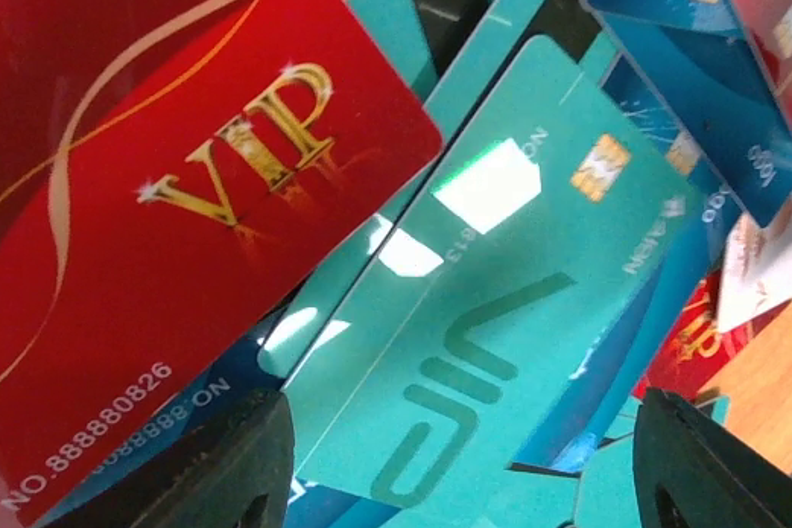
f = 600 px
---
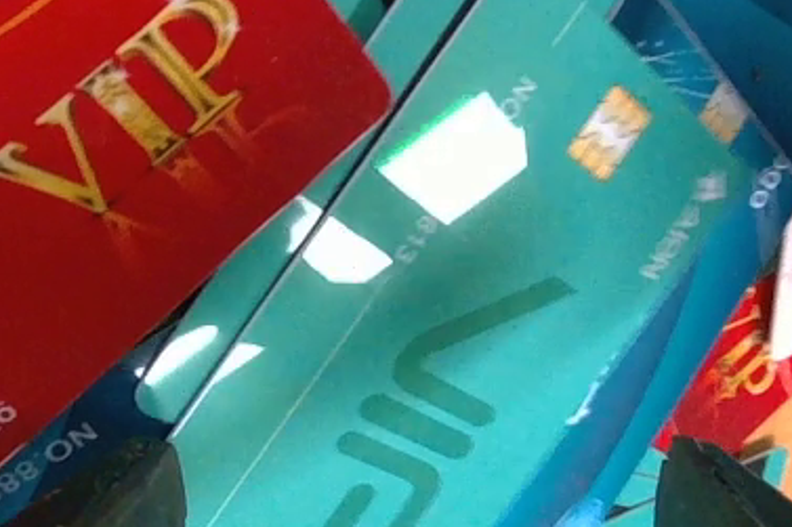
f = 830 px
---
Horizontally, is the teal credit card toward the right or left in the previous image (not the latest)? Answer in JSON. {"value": "right"}
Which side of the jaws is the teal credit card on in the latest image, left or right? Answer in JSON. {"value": "right"}
